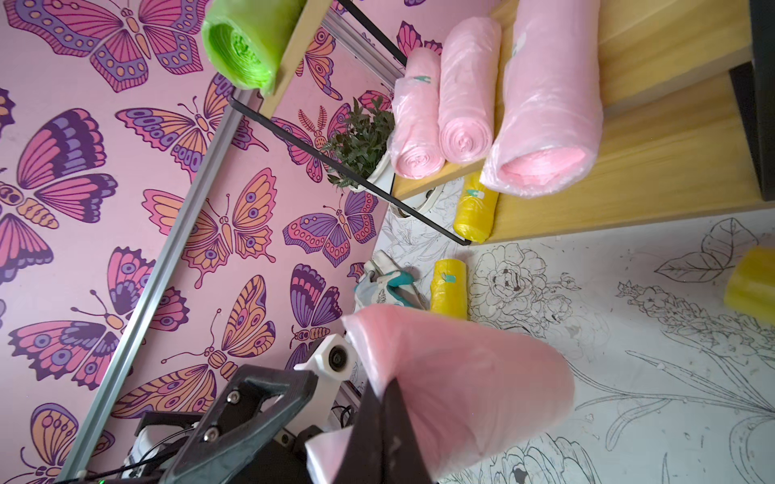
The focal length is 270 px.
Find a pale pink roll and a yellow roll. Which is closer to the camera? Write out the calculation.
Pale pink roll: pixel (472, 44), depth: about 24.6 cm
Yellow roll: pixel (474, 217), depth: about 38.8 cm
Depths: 24.6 < 38.8
Answer: pale pink roll
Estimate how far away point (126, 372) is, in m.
0.480
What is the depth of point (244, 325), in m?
0.601
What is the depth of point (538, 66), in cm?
17.2
